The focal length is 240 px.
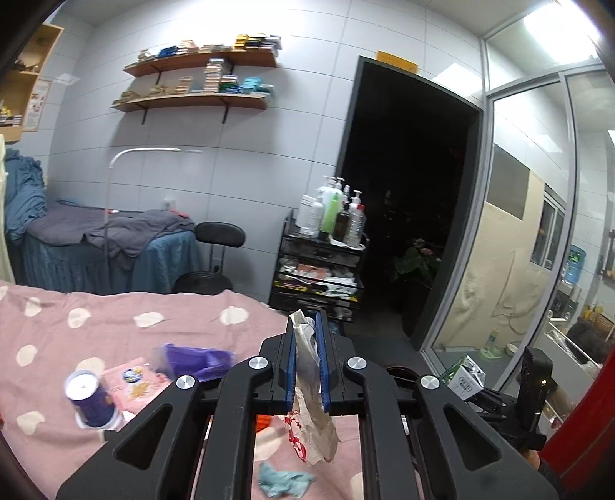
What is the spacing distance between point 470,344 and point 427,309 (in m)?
0.626

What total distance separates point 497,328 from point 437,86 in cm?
211.9

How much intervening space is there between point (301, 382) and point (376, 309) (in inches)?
98.64

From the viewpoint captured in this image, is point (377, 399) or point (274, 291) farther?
point (274, 291)

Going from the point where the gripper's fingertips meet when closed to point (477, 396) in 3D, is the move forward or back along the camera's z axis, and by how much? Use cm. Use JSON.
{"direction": "forward", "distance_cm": 8.2}

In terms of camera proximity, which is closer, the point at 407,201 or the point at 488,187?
the point at 488,187

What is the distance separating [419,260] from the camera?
6.883 ft

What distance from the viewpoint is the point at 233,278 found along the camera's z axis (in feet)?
4.934

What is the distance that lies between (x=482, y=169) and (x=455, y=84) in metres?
0.691

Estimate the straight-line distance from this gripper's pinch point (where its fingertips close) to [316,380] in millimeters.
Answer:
37

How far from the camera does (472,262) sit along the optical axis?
144.4cm

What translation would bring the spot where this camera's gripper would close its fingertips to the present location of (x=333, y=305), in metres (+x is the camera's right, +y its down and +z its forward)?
(0.093, 0.144, 0.745)

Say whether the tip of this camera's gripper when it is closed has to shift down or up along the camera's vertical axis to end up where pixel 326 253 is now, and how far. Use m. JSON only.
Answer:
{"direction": "up", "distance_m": 0.054}

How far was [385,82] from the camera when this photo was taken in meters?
1.286

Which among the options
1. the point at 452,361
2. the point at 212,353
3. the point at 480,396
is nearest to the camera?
the point at 480,396

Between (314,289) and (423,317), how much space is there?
1.317 m

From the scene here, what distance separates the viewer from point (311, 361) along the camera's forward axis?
103 mm

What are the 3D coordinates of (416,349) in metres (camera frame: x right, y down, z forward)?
(0.893, 0.756, 1.715)

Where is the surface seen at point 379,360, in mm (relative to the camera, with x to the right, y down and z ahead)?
(510, 737, 1541)

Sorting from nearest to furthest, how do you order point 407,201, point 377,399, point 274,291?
point 377,399, point 274,291, point 407,201

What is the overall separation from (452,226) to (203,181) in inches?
69.38

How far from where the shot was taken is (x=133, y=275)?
31.26 inches

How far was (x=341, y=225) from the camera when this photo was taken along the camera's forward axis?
0.997 meters

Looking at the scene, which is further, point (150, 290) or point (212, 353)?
point (150, 290)

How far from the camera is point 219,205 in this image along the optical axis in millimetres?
1378

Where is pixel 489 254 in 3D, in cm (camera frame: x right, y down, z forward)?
(140.3, -2.7, 143.4)

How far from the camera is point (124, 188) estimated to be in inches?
51.87
